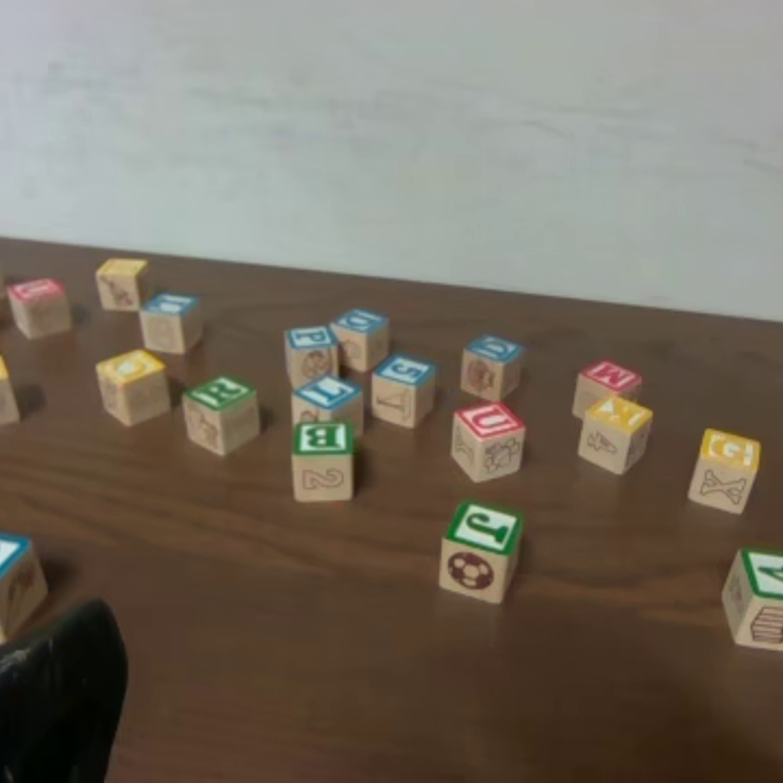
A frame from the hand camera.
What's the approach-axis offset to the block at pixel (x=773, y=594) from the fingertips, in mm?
161 millimeters.
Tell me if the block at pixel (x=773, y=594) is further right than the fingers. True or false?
True.
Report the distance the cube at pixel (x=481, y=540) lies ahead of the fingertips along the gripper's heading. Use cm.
18.3 centimeters.
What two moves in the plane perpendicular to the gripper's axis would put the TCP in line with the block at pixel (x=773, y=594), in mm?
Right 131 millimeters / down 130 millimeters.
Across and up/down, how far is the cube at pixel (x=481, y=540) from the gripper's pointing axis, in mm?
Right 9 millimeters / down 119 millimeters.
